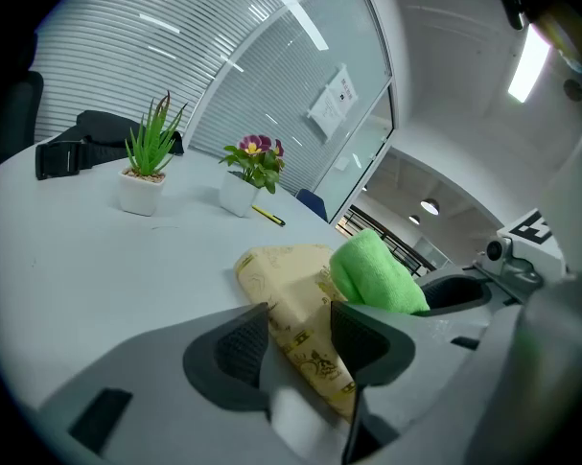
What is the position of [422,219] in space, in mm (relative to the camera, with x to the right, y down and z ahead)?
(3345, -350, 2898)

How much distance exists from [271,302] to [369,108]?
1.704 m

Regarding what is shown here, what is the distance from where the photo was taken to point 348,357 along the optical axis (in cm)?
6.5

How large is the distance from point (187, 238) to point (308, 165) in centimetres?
110.3

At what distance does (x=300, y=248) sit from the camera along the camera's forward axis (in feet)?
0.577

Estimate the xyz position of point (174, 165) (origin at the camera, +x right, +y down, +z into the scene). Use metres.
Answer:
(-0.301, -0.172, 0.295)

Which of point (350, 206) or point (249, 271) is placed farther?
point (350, 206)

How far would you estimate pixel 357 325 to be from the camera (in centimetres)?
6.3

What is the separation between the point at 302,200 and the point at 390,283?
949 millimetres

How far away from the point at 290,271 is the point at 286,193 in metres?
0.721

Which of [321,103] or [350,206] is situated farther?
[350,206]

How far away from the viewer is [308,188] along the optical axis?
126.3 centimetres

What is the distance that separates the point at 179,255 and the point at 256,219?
0.185 meters

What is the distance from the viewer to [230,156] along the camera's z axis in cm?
22.2

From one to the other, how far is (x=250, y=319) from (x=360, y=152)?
2013 millimetres

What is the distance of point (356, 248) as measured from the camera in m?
0.089

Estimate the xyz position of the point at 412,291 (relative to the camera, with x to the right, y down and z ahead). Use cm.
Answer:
(8.1, 4.0, 7.5)

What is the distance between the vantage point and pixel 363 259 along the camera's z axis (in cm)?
8.5

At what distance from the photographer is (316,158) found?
1.085 meters

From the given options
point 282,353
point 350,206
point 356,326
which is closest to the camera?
point 356,326

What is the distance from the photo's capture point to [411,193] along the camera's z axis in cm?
283.5

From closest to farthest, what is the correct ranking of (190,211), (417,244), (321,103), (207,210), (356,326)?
(356,326) < (190,211) < (207,210) < (321,103) < (417,244)

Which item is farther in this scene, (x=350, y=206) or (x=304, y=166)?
(x=350, y=206)
